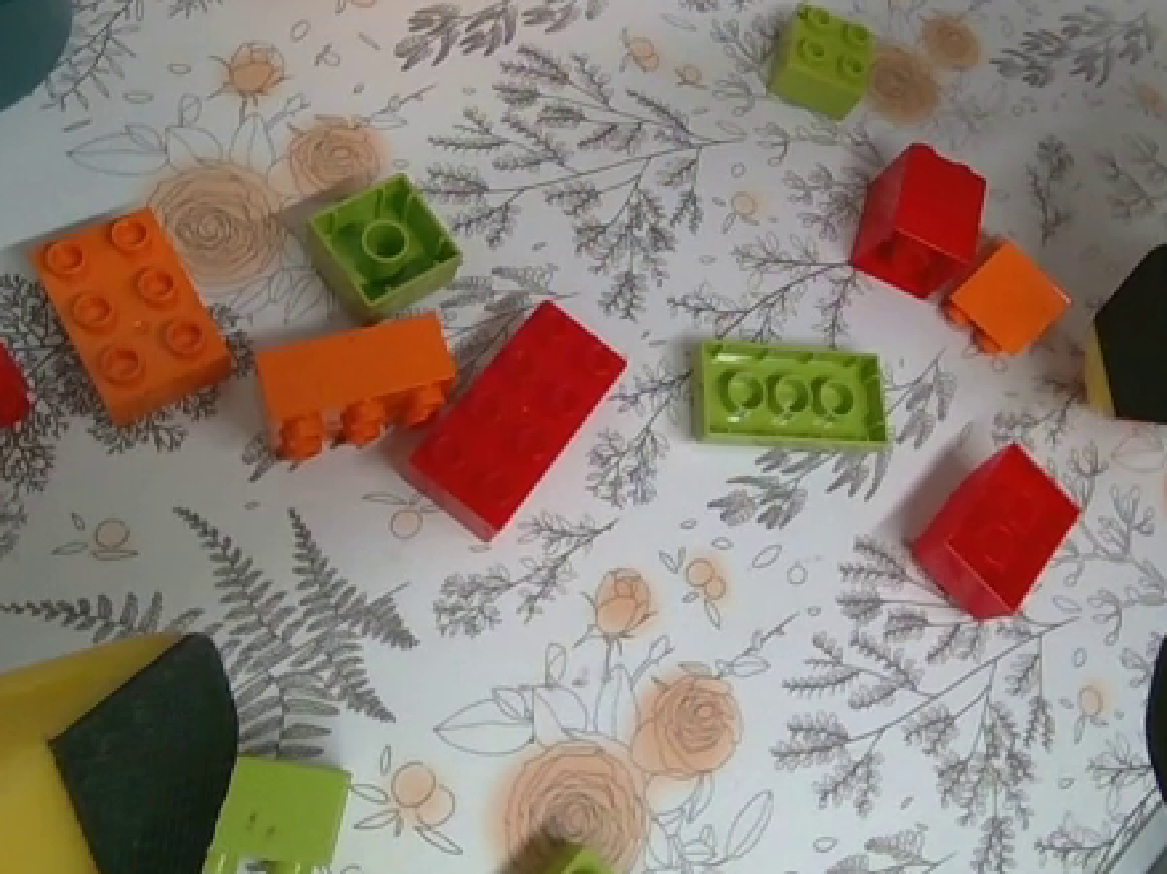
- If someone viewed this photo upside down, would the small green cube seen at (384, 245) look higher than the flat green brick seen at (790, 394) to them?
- No
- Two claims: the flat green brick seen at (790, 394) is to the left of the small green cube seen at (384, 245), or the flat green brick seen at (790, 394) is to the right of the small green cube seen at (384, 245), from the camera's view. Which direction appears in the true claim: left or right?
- Right
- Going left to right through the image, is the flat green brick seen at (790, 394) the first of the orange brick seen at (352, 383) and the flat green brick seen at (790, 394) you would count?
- No
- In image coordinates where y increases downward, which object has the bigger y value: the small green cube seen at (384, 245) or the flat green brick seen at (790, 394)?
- The flat green brick
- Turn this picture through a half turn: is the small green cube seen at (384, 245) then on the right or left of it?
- Right
